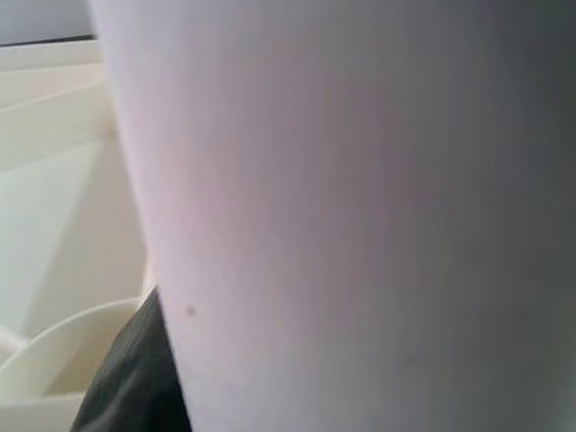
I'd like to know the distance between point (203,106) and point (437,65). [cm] 2.3 cm
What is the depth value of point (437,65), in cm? 4.3 cm
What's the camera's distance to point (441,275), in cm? 5.1 cm
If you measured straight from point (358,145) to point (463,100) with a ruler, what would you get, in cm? 1.0 cm
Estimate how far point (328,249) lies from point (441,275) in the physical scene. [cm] 1.2 cm
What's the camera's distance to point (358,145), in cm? 4.7 cm
